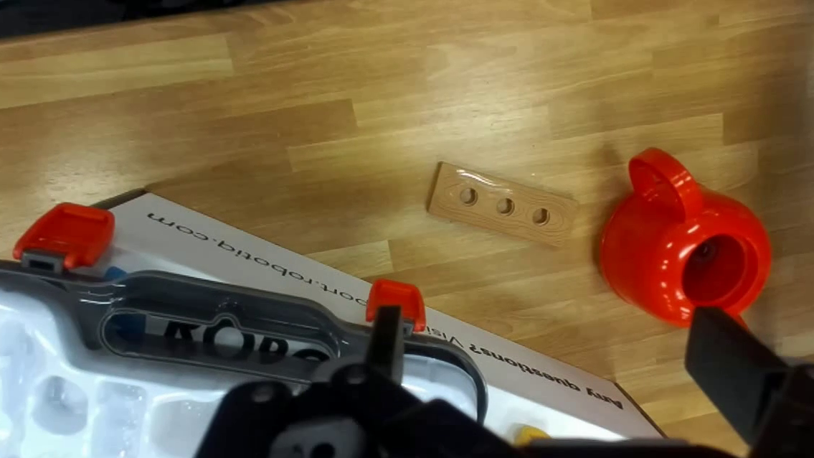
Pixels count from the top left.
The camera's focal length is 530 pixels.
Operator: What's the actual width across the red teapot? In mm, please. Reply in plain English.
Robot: I'd put it at 120 millimeters.
